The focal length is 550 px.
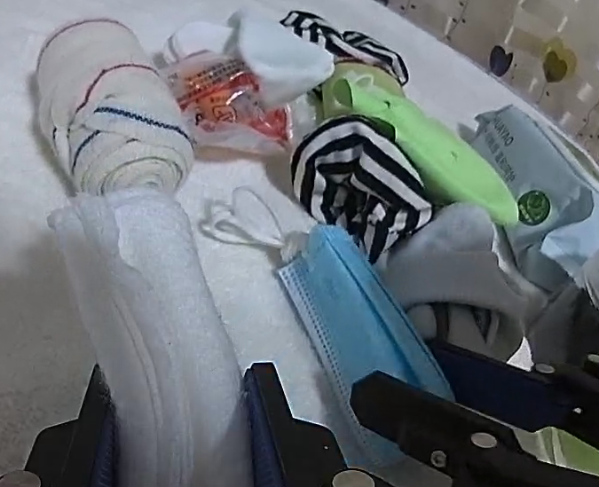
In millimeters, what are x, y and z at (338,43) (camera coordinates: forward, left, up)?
(330, -28, 125)

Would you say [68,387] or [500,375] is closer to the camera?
[68,387]

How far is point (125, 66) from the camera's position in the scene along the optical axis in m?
0.17

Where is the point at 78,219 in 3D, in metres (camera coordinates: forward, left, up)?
(0.110, 0.047, 0.005)

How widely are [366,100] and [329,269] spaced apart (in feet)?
0.29

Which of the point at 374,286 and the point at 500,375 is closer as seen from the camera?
the point at 500,375

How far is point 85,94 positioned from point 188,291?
0.293 ft

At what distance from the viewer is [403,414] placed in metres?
0.15

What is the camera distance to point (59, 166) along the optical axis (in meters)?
0.19

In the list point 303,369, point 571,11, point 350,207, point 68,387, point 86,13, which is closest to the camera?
point 68,387

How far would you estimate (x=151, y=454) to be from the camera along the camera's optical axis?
9.5 cm

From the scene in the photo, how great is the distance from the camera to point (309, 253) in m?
0.20

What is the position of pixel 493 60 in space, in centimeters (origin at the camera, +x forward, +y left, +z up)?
(77.2, -30.8, 27.2)

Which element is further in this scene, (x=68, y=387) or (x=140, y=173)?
(x=140, y=173)

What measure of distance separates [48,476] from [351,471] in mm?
49

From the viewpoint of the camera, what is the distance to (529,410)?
16.6 cm

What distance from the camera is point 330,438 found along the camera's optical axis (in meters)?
0.09

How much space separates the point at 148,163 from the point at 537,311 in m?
0.24

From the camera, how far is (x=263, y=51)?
247 millimetres

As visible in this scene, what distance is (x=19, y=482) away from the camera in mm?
70

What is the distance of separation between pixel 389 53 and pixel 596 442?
0.879ft

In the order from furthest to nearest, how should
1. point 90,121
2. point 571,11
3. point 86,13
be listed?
1. point 571,11
2. point 86,13
3. point 90,121

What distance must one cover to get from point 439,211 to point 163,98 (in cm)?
12.3
